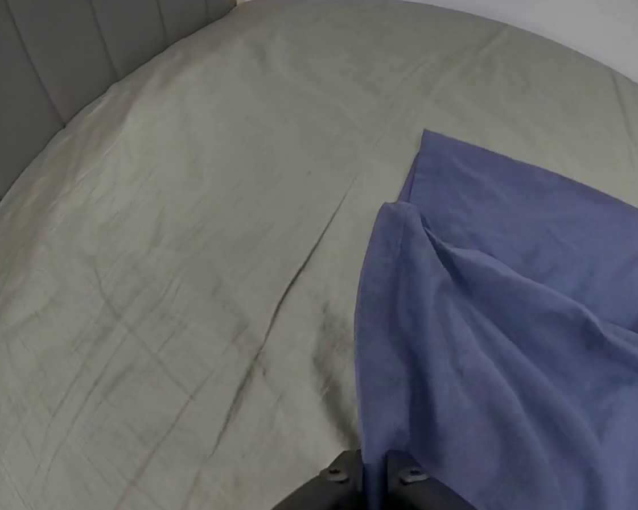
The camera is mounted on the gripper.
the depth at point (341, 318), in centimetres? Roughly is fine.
Its depth is about 19 cm.
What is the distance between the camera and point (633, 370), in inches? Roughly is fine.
Roughly 5 in from the viewpoint.
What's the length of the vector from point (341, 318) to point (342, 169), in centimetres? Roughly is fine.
Roughly 13 cm.
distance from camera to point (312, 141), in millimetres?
290 mm, roughly.
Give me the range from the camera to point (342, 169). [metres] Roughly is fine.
It's 0.26 m away.
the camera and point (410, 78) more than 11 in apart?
Yes
